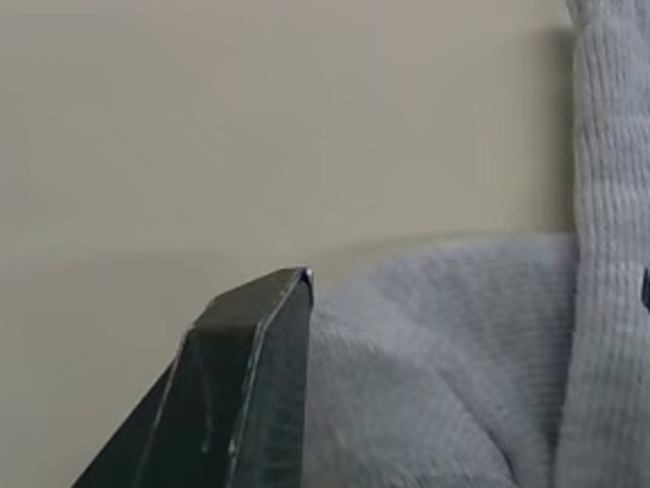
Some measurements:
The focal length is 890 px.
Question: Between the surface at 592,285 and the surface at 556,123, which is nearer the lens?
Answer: the surface at 592,285

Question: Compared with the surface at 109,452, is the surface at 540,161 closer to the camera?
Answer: no

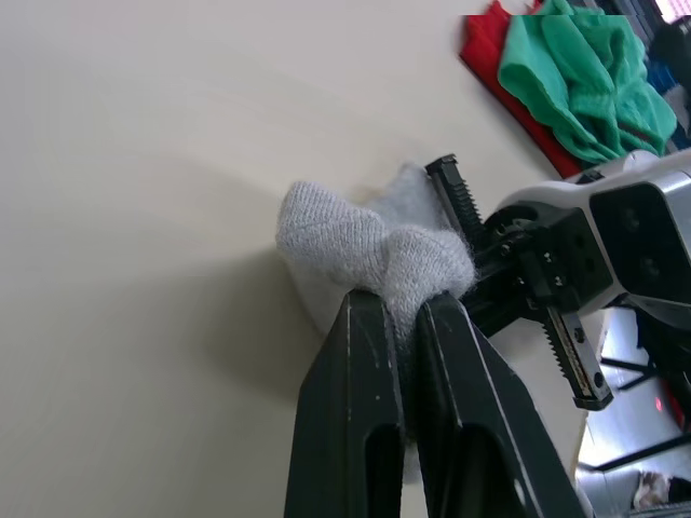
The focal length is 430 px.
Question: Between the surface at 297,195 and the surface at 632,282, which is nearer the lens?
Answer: the surface at 297,195

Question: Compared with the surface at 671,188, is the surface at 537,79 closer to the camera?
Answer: no

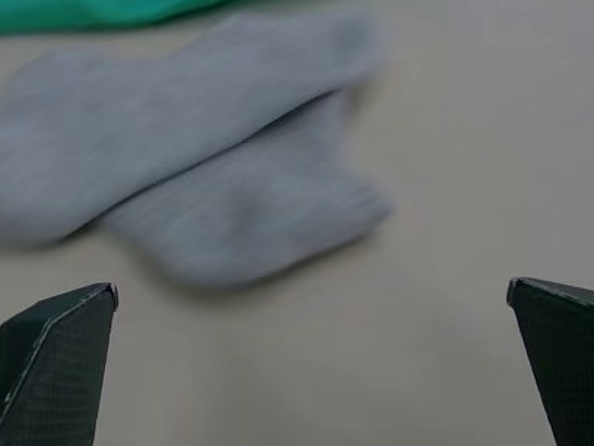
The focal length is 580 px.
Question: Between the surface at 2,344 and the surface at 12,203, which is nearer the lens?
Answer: the surface at 2,344

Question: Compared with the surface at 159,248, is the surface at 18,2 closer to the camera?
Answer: no

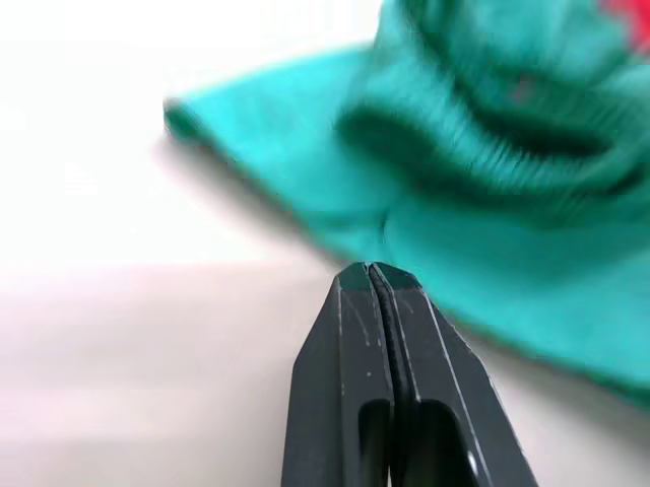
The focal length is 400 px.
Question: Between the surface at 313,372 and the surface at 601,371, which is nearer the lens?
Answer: the surface at 313,372

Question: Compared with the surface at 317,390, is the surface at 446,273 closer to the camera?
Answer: no

